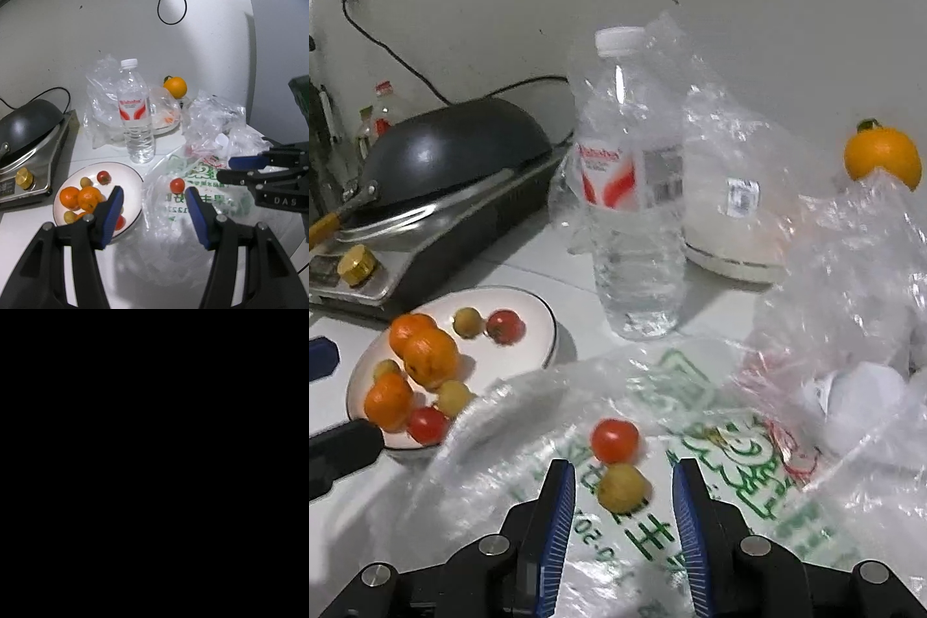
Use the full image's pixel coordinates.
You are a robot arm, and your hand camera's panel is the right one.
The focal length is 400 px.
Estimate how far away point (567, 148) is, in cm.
54.4
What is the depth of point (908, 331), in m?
0.17
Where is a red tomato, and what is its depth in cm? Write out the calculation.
Location: (613, 439)
Edge pixels: (590, 443), (640, 439)
Span in the image = √((640 − 590)² + (443 − 439)²) = 50 px
Real span ≈ 2.8 cm
Depth = focal length × real span / span in the image = 400 × 2.8 / 50 = 22.4 cm
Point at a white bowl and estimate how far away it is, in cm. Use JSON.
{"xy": [732, 246], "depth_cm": 32.0}
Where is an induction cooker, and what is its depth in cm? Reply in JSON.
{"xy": [452, 240], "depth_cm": 37.9}
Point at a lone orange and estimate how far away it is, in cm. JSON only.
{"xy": [883, 156], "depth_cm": 31.8}
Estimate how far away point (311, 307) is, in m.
0.45
